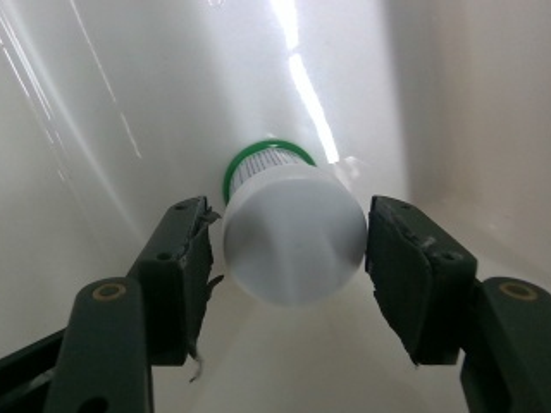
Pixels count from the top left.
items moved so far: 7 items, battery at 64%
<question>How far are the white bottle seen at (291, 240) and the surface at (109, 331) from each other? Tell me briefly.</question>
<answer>roughly 1.8 inches</answer>
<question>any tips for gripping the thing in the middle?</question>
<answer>squeeze it evenly from both sides, just firmly enough that its smooth round edge doesn't slip.</answer>
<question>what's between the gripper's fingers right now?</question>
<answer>a round white-topped container</answer>
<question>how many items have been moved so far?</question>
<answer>7 items have been moved so far.</answer>
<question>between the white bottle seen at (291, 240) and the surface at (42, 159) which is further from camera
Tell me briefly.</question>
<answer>The surface at (42, 159) is farther.</answer>
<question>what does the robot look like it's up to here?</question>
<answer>picking up or placing an item in a white bin</answer>
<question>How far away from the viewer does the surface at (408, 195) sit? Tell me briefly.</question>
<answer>It's 6.5 inches away.</answer>
